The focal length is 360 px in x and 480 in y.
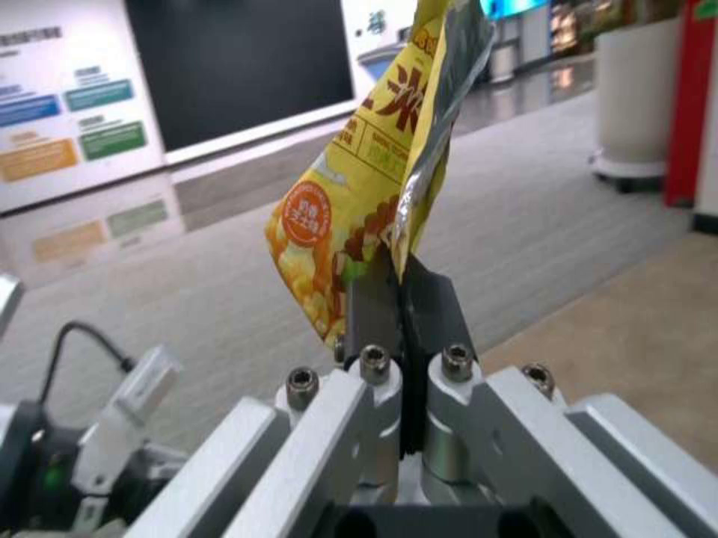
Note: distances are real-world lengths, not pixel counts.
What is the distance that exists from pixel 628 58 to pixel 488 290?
939mm

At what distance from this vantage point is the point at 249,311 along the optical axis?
1.382 meters

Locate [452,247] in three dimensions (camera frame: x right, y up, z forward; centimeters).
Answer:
(37.0, 6.6, 144.1)

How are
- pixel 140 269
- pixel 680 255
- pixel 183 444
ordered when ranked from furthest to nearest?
pixel 140 269, pixel 680 255, pixel 183 444

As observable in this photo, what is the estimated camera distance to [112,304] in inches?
67.84

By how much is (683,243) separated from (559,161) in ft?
3.508

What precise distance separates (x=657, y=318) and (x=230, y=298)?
4.634ft

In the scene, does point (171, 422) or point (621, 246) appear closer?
point (171, 422)

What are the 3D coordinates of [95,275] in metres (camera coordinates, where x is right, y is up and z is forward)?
(-1.565, -0.025, 2.140)

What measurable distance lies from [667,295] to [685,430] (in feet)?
1.335

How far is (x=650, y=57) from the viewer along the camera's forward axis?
4.347ft

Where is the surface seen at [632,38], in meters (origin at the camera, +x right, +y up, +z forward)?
(1.029, 0.654, 1.346)

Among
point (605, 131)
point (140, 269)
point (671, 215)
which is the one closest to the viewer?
point (671, 215)

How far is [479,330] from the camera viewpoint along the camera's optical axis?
987mm

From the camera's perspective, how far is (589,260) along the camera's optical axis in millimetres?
1157

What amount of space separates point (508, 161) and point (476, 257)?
3.834 feet

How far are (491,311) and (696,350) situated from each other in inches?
17.35

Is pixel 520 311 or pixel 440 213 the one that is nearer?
pixel 520 311

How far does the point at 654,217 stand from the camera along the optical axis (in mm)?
1288

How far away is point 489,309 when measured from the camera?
1.054m

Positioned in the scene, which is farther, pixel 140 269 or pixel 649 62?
pixel 140 269

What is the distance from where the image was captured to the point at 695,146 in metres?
1.222

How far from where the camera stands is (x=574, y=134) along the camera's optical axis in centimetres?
252.8
